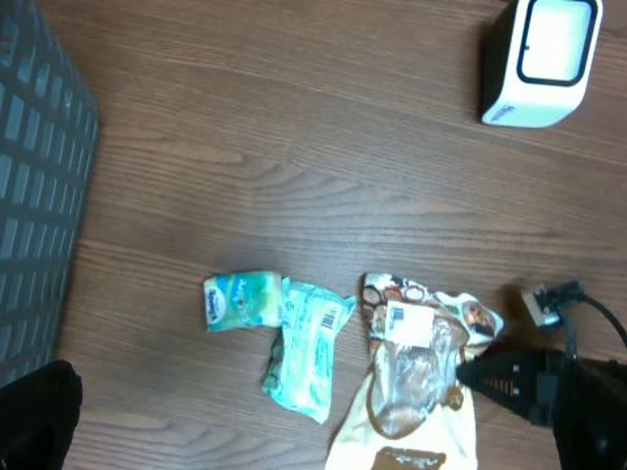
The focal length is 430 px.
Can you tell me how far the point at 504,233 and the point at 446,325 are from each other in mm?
128

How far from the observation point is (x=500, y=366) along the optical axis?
42.1 cm

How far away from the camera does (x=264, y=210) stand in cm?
45.0

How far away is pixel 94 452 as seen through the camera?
41.6 centimetres

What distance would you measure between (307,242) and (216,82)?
19.7 cm

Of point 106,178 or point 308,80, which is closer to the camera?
point 106,178

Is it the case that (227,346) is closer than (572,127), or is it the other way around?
(227,346)

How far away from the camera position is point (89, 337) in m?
0.42

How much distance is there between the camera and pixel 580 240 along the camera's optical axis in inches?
19.39

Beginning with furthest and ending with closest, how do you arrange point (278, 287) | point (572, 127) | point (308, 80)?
point (572, 127) > point (308, 80) > point (278, 287)

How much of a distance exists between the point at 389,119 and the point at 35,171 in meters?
0.34

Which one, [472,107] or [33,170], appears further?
[472,107]

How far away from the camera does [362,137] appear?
468 millimetres

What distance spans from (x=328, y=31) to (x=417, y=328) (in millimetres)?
338

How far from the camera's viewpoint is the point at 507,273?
1.572 ft

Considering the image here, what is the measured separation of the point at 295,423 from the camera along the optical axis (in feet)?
1.45

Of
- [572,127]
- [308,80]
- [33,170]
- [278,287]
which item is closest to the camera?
[33,170]

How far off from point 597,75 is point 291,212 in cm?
40.2

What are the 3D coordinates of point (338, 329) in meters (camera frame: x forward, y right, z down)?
(0.429, 0.025, 0.096)

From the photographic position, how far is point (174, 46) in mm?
449

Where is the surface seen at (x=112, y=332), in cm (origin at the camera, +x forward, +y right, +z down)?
(42.4, -20.4, 9.9)

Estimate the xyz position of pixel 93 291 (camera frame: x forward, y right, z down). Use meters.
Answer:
(0.424, -0.224, 0.058)

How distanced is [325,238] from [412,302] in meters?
0.11
